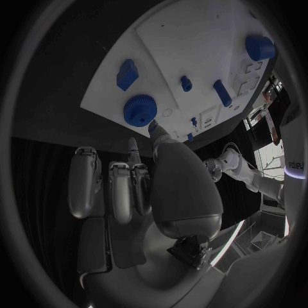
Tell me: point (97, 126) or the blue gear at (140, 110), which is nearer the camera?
The blue gear at (140, 110)
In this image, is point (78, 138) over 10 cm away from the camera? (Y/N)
Y
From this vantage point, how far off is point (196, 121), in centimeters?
22.0 cm
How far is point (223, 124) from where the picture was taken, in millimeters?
332 mm
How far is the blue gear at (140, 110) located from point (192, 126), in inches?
8.4 in
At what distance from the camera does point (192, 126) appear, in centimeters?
27.1 cm
